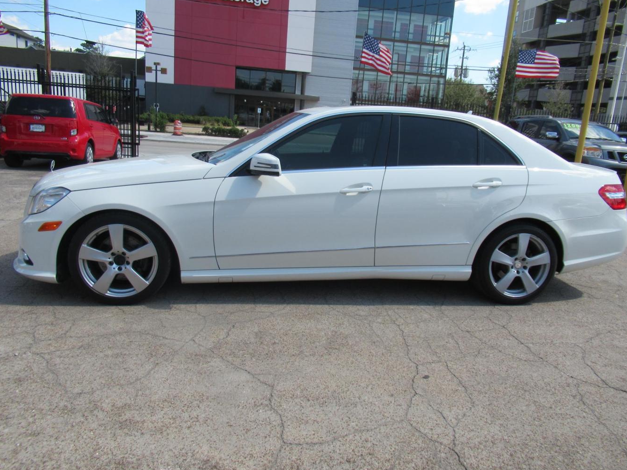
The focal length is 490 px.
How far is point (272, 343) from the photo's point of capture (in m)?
3.41

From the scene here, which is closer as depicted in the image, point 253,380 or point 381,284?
point 253,380

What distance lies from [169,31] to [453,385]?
48.5 m

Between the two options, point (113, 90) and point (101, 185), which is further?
point (113, 90)

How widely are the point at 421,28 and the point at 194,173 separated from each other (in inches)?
2418

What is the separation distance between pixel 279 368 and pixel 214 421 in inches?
24.6

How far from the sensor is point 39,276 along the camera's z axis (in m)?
3.80

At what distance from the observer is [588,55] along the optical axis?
5251 centimetres

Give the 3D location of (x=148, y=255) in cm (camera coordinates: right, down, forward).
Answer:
(-129, 16, 382)

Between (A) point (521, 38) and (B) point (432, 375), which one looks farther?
(A) point (521, 38)

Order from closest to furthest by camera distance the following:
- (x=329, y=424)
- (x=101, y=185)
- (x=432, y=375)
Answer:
(x=329, y=424)
(x=432, y=375)
(x=101, y=185)

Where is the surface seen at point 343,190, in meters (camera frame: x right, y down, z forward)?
(0.24, -0.36, 3.89)

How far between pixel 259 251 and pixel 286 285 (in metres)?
0.75

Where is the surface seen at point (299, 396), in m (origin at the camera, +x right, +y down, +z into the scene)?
(-0.08, 0.93, 2.79)

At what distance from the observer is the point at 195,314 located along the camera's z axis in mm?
3828

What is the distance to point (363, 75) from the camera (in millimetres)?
60440

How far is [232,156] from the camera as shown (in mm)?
3981

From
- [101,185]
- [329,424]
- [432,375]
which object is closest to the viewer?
[329,424]

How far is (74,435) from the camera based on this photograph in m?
2.39

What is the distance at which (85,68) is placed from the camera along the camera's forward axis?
2244 inches

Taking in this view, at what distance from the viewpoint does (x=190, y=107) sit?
47300 millimetres

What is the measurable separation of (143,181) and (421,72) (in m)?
61.5

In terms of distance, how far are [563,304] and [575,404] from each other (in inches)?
72.4
